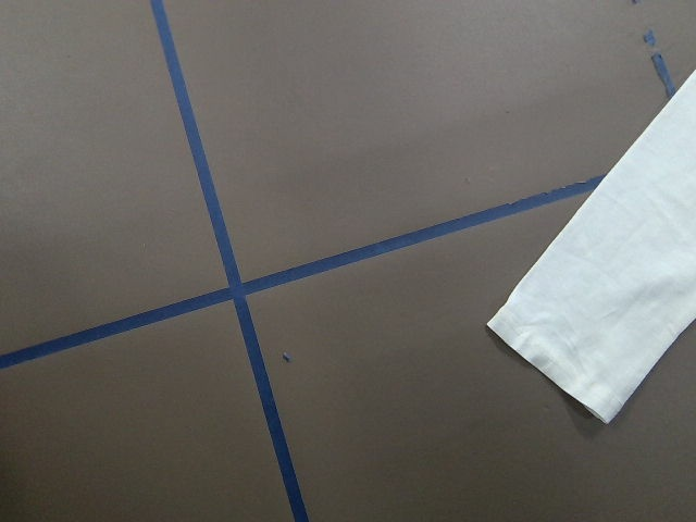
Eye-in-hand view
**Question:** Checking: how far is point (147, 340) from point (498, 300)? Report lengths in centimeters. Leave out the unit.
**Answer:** 27.7

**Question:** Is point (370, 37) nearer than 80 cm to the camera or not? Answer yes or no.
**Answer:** Yes.

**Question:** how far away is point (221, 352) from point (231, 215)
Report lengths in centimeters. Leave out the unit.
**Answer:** 10.8

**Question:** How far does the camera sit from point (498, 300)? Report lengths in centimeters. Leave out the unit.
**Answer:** 40.5

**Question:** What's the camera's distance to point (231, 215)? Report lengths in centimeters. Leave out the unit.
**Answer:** 40.6

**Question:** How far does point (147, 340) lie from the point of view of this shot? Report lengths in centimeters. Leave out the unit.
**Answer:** 39.0

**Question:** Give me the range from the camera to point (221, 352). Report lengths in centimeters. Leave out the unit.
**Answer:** 39.0

